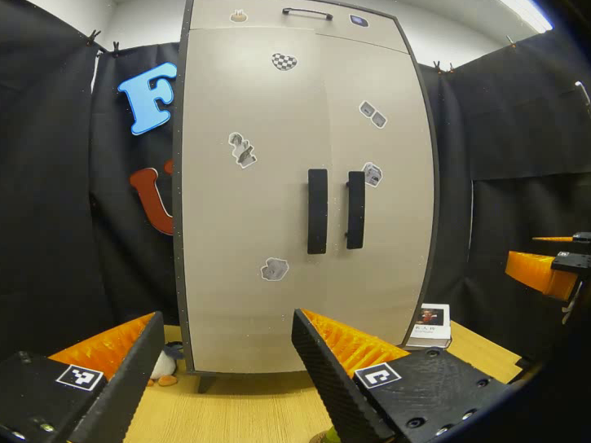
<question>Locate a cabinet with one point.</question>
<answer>(306,182)</answer>
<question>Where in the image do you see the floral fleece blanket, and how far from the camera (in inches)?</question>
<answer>no floral fleece blanket in view</answer>
